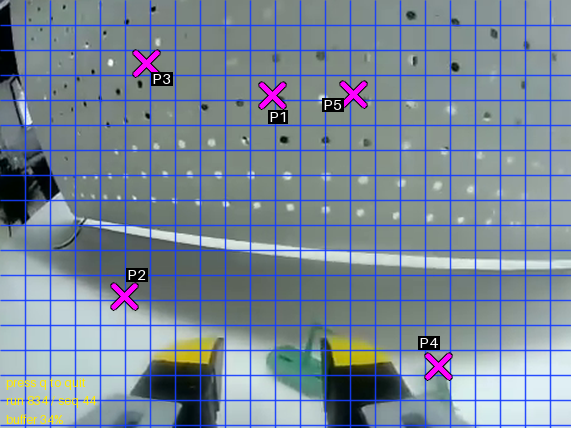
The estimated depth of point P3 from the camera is fourteen centimetres.
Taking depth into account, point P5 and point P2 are twenty-four centimetres apart.
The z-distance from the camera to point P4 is thirteen centimetres.
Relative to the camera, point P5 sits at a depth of thirteen centimetres.
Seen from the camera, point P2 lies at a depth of nineteen centimetres.
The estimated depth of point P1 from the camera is fifteen centimetres.
